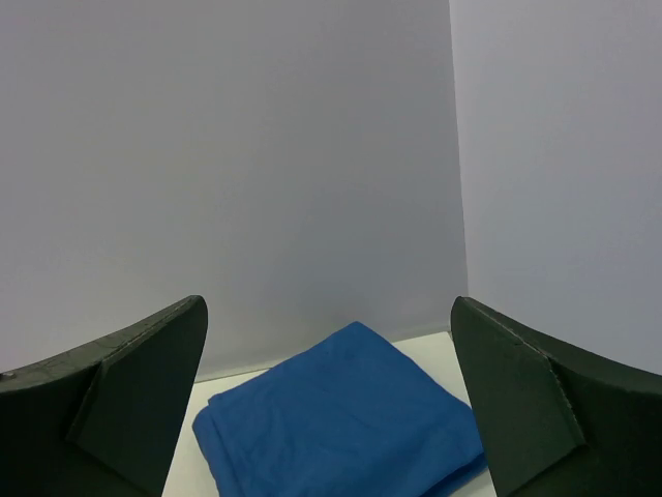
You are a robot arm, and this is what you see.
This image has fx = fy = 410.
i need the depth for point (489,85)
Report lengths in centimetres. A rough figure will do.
60
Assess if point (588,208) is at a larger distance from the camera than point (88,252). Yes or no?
No.
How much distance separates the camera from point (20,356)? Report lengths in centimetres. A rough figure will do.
90
